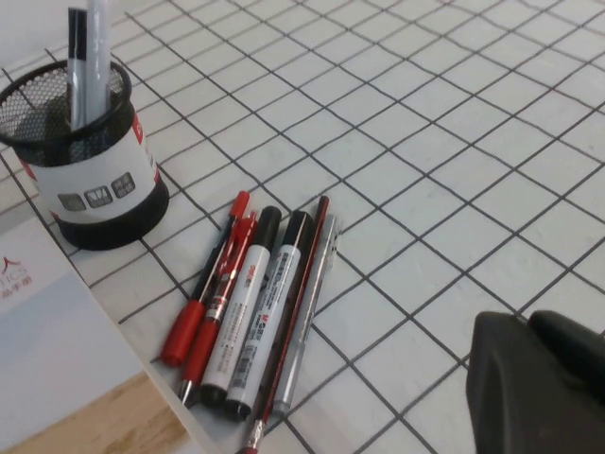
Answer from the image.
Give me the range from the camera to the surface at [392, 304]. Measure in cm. Depth: 35 cm.
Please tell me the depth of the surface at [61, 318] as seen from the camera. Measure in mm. It's about 299 mm away.
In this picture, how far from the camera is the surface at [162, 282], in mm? Somewhere near 387 mm.
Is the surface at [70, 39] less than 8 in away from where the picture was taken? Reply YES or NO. NO
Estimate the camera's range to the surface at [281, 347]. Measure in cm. I'd say 34 cm.
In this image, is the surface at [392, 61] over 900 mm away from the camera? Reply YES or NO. NO
